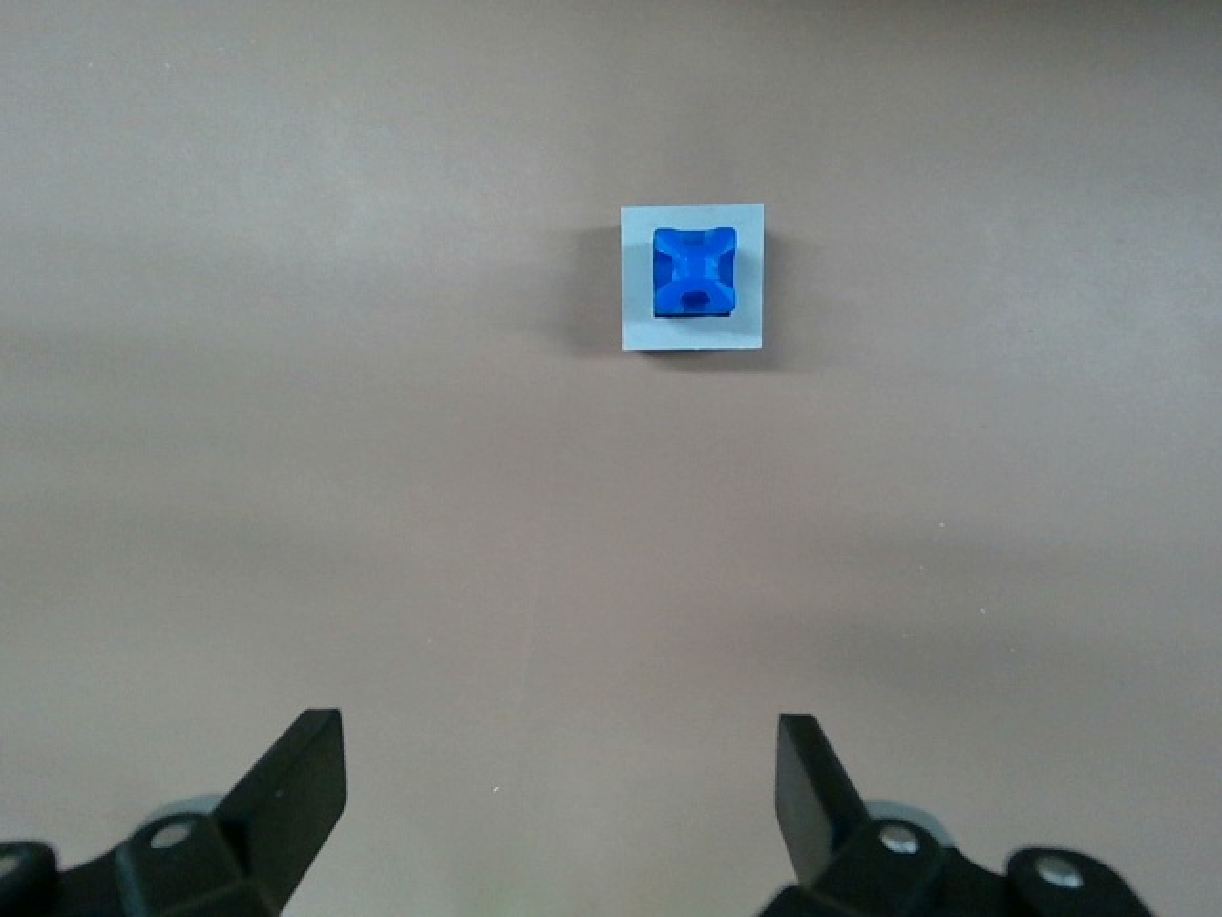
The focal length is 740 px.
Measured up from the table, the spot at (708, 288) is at 0.11m.
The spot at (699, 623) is 0.00m above the table.
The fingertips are 0.42m off the table.
